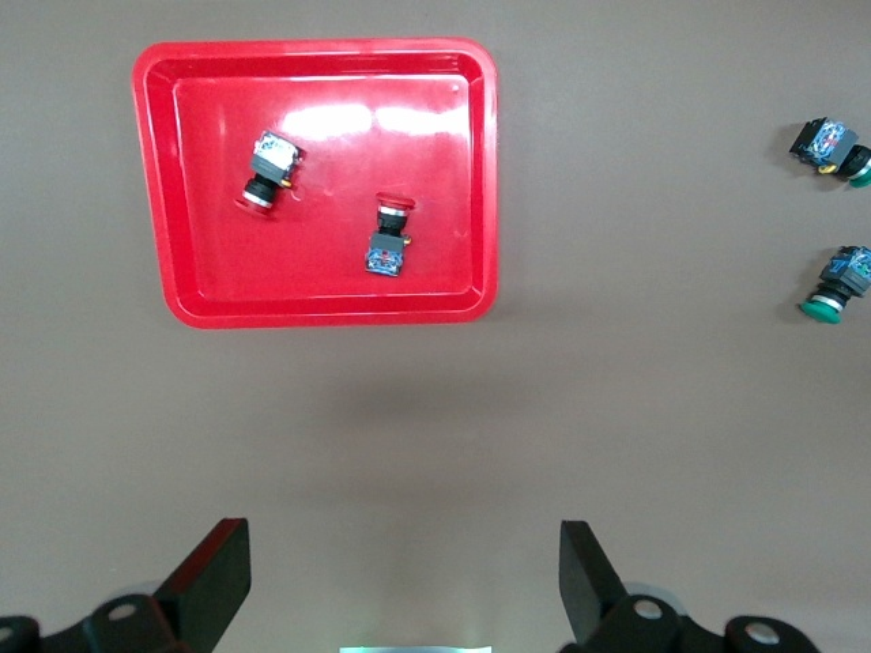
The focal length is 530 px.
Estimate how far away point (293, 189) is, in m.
0.528
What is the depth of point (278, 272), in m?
0.549
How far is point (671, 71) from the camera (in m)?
0.507
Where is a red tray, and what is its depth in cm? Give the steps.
Location: (385, 114)
Edges: (148, 186), (496, 180)
Span in the image = sqrt((496 - 148)**2 + (186 - 180)**2) = 348 px
Real span ~ 33.3 cm
Depth = focal length * real span / span in the image = 530 * 33.3 / 348 = 50.7 cm
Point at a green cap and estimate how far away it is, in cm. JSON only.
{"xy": [821, 312], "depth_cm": 54.5}
